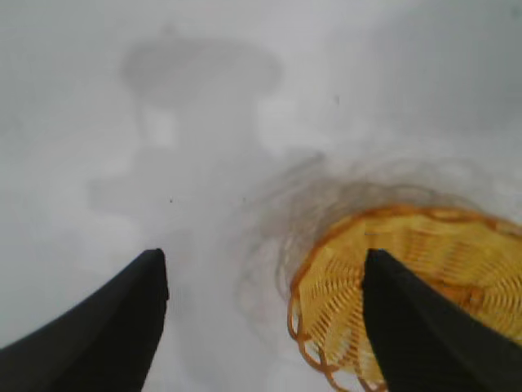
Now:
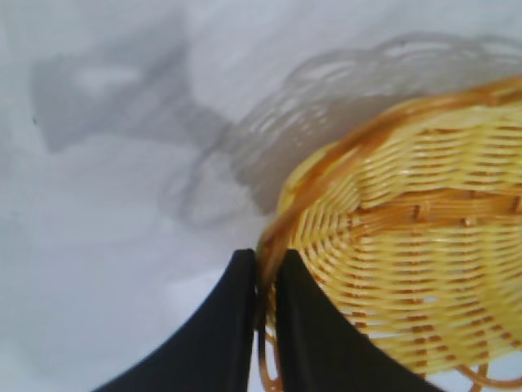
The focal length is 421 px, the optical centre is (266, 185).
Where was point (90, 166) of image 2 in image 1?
[241, 230]
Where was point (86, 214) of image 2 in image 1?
[233, 260]
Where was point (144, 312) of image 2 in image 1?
[254, 337]
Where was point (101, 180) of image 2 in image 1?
[245, 240]
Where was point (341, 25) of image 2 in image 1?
[397, 163]
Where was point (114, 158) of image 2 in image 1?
[255, 228]
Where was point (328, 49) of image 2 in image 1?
[388, 175]
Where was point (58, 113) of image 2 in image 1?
[231, 198]
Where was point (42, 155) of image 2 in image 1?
[218, 221]
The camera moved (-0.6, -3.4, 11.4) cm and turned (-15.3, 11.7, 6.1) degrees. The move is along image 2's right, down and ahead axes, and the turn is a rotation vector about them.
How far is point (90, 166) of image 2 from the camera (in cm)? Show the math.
In image 1: (241, 230)
Lens distortion: small
With the camera's turn undone = (241, 230) rotated by (15.3, -11.7, -6.1) degrees = (151, 124)
Shift in x = 151 - 90 = 61 px
Pixels from centre = 151 - 266 = -115 px
Depth = (focal length · move right - pixels from centre · move ahead) / shift = (421 · (-0.6) - (-115) · 11.4) / 61 = (-252.6 - (-1311)) / 61 = 1058.4 / 61 = 17.4 cm
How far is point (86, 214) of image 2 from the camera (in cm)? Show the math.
In image 1: (233, 260)
Lens distortion: small
With the camera's turn undone = (233, 260) rotated by (15.3, -11.7, -6.1) degrees = (147, 155)
Shift in x = 147 - 86 = 61 px
Pixels from centre = 147 - 266 = -119 px
Depth = (focal length · move right - pixels from centre · move ahead) / shift = (421 · (-0.6) - (-119) · 11.4) / 61 = (-252.6 - (-1356.6)) / 61 = 1104 / 61 = 18.1 cm
